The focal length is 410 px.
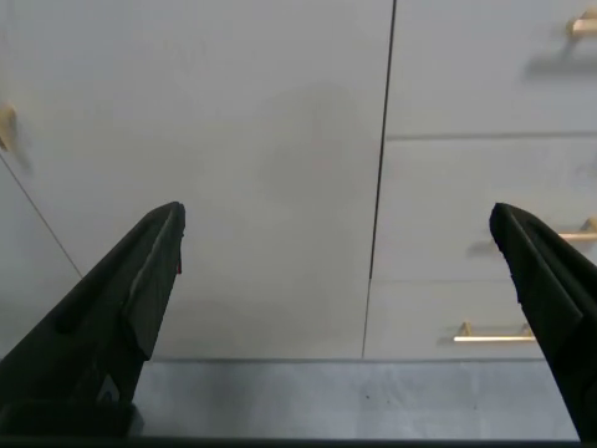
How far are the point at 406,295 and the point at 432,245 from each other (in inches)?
3.39

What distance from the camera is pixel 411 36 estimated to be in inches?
10.94

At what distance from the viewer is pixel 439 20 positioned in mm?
270

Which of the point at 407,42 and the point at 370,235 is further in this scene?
the point at 370,235

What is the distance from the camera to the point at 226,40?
11.27 inches

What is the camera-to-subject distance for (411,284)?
18.16 inches

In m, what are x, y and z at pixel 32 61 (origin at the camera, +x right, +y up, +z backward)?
(-0.197, 0.121, -0.305)

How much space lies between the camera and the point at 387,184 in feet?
1.199

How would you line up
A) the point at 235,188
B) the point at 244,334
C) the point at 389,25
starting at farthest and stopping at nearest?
1. the point at 244,334
2. the point at 235,188
3. the point at 389,25

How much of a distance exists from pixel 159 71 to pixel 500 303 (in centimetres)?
44.1

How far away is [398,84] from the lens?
0.302 m

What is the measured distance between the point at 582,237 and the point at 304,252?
0.277 m

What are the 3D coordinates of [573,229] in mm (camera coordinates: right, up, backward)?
(278, -6, -398)

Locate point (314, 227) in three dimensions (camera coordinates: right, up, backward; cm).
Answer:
(1.6, -0.3, -40.7)

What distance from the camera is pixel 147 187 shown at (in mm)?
383

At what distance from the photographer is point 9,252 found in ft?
1.502

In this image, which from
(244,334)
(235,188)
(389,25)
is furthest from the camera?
(244,334)

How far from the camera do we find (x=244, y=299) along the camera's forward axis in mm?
495

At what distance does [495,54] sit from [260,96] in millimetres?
174

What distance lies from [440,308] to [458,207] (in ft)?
0.531

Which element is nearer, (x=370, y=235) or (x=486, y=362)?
(x=370, y=235)

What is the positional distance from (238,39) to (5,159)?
9.71 inches

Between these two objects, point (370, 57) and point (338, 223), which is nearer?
point (370, 57)
